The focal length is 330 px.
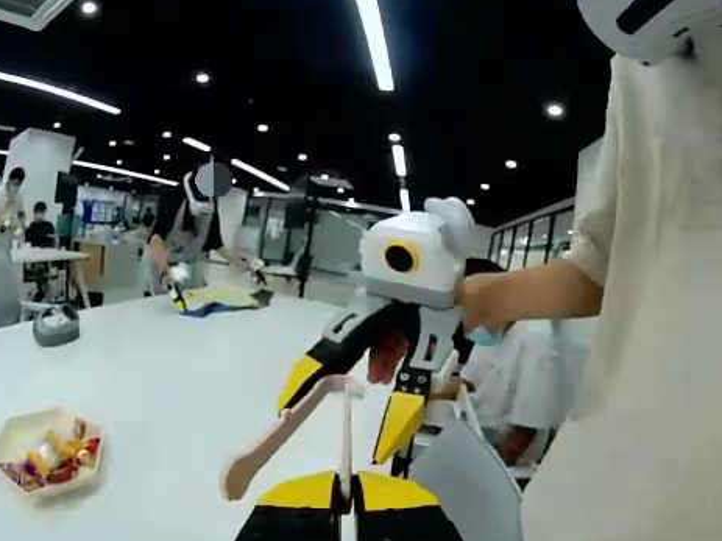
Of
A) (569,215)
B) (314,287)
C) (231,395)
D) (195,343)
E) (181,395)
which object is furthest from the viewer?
(314,287)

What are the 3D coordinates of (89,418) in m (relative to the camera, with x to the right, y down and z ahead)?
(-0.482, 0.244, 0.393)

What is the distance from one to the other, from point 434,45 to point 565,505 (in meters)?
2.84

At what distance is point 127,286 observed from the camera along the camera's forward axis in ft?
13.44

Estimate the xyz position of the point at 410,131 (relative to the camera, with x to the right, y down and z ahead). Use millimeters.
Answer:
(632, -1743, 3850)

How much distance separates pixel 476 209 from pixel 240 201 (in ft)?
13.97

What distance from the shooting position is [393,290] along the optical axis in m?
0.26

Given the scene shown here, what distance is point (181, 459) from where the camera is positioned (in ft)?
1.28

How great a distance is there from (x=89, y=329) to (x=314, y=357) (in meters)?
0.98

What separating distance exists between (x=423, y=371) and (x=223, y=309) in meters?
1.31

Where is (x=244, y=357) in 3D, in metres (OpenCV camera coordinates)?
(-0.331, 0.242, 0.871)

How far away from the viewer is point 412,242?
0.23m

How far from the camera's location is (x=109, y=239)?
13.130 feet

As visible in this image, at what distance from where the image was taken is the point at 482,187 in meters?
5.03

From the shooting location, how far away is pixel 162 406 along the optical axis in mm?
521

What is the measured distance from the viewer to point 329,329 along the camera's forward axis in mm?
254

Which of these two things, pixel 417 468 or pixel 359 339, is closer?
pixel 359 339

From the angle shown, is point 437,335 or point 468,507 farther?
point 468,507

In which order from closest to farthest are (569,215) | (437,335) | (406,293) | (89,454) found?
(437,335)
(406,293)
(89,454)
(569,215)

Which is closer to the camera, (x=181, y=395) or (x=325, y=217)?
(x=181, y=395)

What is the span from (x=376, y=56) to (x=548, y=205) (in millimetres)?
3846

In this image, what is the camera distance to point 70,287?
2682 mm

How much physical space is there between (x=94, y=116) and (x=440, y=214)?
217.94 inches
